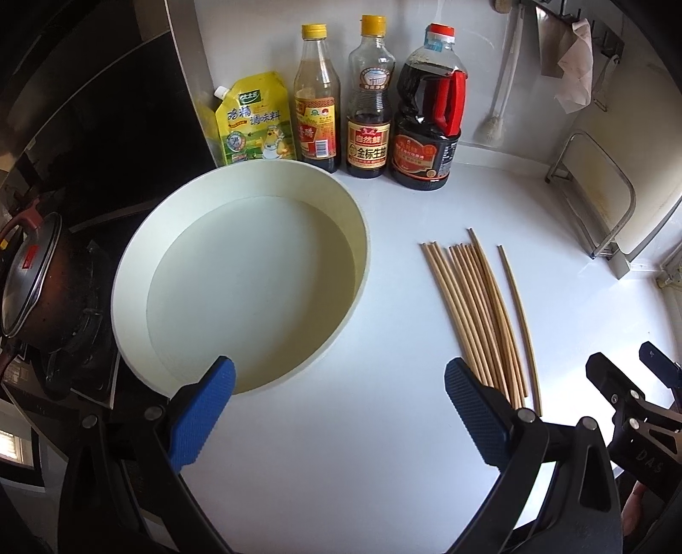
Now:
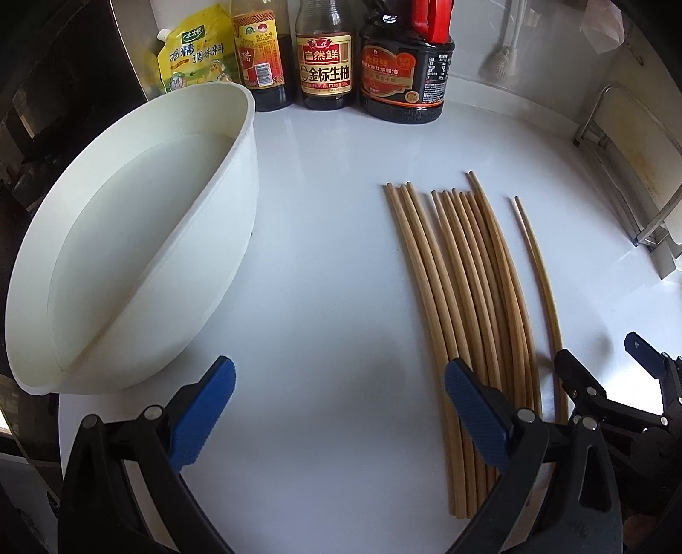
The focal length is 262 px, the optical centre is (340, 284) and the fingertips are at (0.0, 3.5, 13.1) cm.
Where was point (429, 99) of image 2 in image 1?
[441, 173]
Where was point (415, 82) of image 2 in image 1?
[434, 164]
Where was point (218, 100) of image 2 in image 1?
[300, 174]
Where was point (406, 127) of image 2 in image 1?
[422, 193]
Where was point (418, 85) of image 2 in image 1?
[436, 165]
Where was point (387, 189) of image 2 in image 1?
[423, 247]
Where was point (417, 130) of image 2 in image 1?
[432, 196]
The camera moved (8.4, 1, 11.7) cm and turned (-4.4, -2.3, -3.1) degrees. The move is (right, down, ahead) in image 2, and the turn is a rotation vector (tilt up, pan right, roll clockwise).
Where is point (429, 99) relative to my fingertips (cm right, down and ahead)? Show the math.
In image 1: (441, 173)
Lens distortion: too large to triangulate
Depth by eye ≈ 21.2 cm
Right of the camera ≈ 9.4 cm
Down from the camera ≈ -19.6 cm
Offset = (right, down, depth) - fingertips = (9.4, -19.6, 21.2) - (0.0, 3.5, 13.1) = (9.4, -23.1, 8.1) cm
Between the fingers? no
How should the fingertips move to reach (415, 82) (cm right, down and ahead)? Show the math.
In image 1: (434, 164)
Lens distortion: too large to triangulate
Depth by eye ≈ 19.2 cm
Right of the camera ≈ 7.4 cm
Down from the camera ≈ -19.9 cm
Offset = (right, down, depth) - fingertips = (7.4, -19.9, 19.2) - (0.0, 3.5, 13.1) = (7.4, -23.4, 6.1) cm
Between the fingers? no
